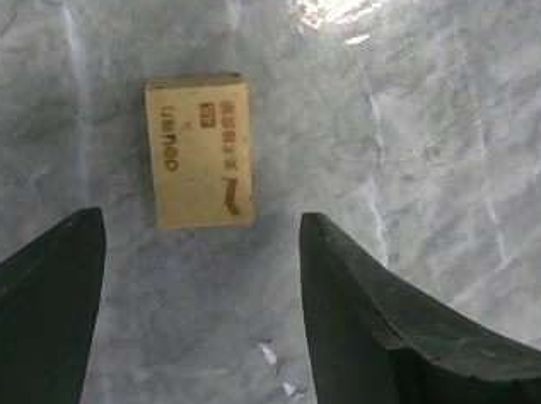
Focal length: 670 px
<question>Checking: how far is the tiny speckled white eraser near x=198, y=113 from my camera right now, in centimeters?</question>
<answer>It's 14.3 centimeters away.</answer>
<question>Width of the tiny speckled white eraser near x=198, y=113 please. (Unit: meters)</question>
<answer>About 0.021 meters across.</answer>
